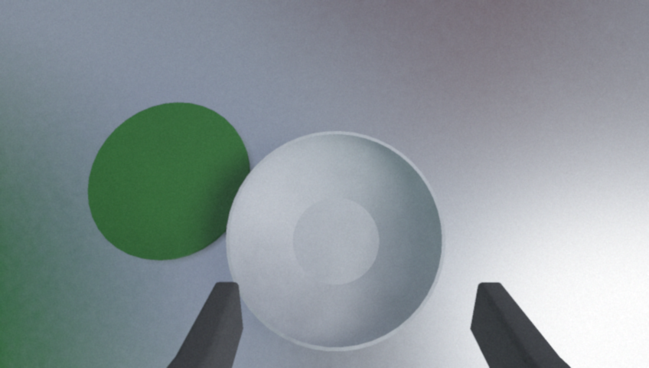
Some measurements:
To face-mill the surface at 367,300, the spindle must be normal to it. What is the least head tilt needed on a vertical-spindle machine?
35 degrees

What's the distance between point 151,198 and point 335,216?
11.3 cm

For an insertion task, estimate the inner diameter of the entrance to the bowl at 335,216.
10.8 cm

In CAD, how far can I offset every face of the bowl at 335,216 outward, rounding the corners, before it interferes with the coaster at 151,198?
1.8 cm

